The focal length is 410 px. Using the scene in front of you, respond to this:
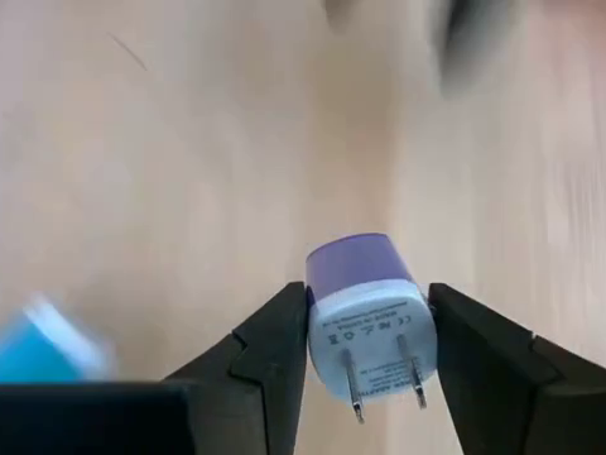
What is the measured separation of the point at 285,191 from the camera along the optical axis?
184 millimetres

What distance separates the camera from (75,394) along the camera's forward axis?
0.036m

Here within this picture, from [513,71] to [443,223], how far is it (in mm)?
120

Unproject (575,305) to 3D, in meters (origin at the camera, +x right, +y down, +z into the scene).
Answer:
(0.145, 0.041, 0.208)

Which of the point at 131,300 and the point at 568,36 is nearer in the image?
the point at 131,300

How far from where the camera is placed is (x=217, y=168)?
0.179 m

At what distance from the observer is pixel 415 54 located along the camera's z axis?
0.227 meters

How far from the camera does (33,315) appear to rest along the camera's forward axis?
146mm

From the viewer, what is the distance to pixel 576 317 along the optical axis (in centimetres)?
20.6

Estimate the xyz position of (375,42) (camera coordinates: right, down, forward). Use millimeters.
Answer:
(40, -101, 222)

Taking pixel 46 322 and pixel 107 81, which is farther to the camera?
pixel 107 81

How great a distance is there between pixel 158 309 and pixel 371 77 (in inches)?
6.04

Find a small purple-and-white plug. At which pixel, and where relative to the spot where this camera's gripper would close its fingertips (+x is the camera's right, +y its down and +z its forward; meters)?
[357,316], offset (-0.006, 0.000, -0.021)

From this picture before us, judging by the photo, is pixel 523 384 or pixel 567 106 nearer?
pixel 523 384

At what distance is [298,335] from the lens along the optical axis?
0.083 meters

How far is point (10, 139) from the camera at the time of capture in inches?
6.34

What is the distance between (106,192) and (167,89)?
5.4cm

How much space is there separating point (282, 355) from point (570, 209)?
8.80 inches
